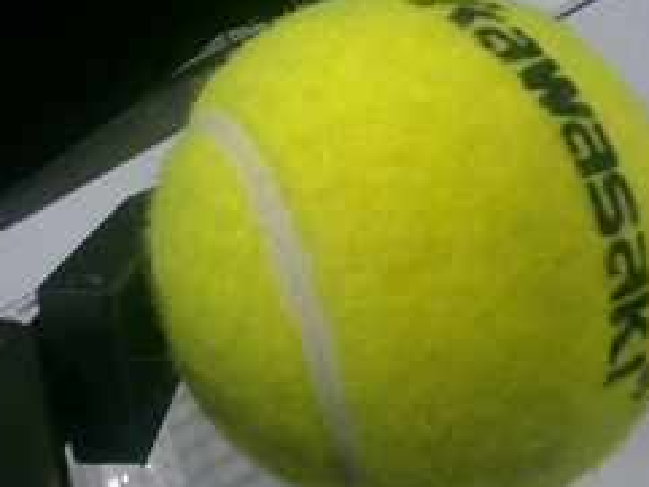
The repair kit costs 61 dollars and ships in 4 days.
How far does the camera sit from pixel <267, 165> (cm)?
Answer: 4.7 centimeters
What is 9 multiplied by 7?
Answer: Nine multiplied by seven is 63.
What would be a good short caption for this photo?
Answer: Close-up beside a dark gripper
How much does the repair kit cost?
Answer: The repair kit costs 61 dollars.
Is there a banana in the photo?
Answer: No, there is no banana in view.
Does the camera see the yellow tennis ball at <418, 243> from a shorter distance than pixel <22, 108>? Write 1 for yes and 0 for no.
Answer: 1
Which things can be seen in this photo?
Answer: A tennis ball, dark gripper parts and a pale surface
